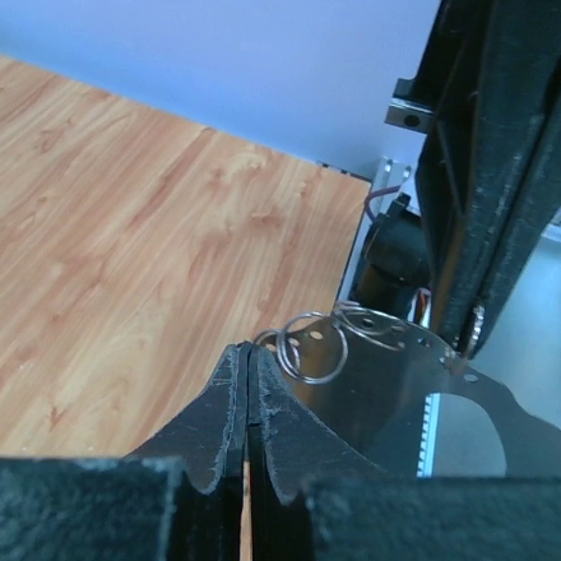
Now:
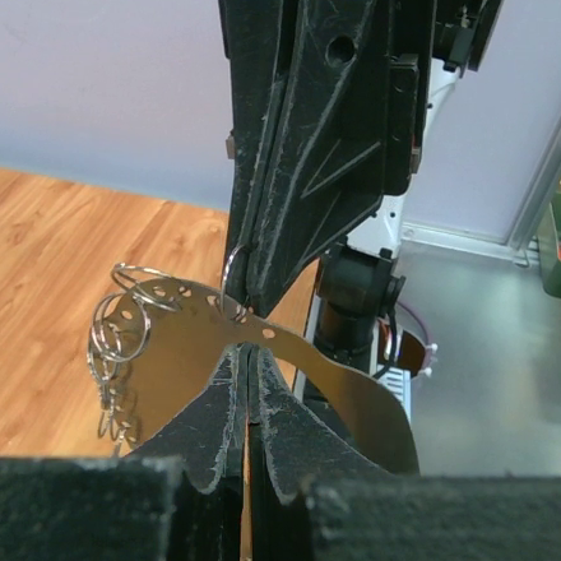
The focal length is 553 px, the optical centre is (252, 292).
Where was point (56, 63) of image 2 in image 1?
out of view
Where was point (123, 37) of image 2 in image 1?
out of view
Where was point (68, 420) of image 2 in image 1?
[83, 351]
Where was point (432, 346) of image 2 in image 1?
hidden
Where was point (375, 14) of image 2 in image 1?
moved
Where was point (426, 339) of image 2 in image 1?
hidden
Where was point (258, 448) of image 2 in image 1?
on the gripper
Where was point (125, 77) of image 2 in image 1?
out of view
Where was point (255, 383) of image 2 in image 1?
on the gripper
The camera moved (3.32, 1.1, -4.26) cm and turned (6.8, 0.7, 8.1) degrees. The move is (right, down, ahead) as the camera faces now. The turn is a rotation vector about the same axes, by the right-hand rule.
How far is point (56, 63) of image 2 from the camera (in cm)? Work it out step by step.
Same point in image 1: out of view, so can't triangulate
Depth ≈ 85.6 cm
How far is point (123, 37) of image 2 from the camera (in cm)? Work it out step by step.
Same point in image 1: out of view, so can't triangulate
Depth ≈ 81.2 cm
